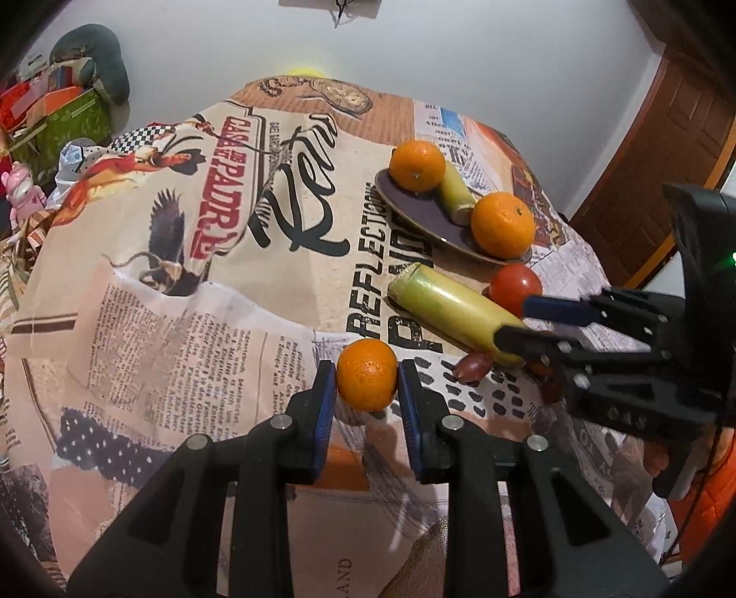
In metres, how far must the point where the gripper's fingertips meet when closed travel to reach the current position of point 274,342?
0.058

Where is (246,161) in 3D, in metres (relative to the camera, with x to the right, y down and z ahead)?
(-0.131, -0.145, 0.259)

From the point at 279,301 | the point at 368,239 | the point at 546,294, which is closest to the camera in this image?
the point at 279,301

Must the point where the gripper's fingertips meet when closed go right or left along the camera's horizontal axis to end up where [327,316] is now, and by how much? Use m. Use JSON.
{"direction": "left", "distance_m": 0.027}

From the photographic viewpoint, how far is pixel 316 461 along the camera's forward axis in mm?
64

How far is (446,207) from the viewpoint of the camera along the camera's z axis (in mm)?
298

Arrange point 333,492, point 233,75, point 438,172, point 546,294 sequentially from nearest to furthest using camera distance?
point 333,492 → point 546,294 → point 438,172 → point 233,75

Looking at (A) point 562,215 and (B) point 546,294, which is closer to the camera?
(B) point 546,294

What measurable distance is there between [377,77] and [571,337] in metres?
1.334

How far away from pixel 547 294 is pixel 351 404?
10.22 inches

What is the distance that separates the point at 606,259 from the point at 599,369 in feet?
7.128

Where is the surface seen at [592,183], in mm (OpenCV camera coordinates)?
(1727, -870, 1540)

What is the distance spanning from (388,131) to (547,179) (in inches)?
70.46

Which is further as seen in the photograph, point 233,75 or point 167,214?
point 233,75

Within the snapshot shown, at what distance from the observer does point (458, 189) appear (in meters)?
0.292

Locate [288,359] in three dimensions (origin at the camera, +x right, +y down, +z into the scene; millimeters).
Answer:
(-44, 34, 147)

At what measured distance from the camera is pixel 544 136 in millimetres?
1301

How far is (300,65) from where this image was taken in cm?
88.5

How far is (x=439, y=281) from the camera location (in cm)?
18.7

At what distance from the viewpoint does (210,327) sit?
5.38 inches

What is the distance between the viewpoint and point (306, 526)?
92 millimetres

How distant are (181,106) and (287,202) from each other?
1286 mm

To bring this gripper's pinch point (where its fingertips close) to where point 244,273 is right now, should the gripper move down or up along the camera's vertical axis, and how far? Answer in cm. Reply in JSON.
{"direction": "up", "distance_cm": 5.0}

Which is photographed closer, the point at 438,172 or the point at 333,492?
the point at 333,492

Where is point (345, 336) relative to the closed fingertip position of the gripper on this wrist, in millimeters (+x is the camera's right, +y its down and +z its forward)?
(-14, -10, 45)

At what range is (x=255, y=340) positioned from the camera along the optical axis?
0.484 feet

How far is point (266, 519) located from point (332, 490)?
0.252ft
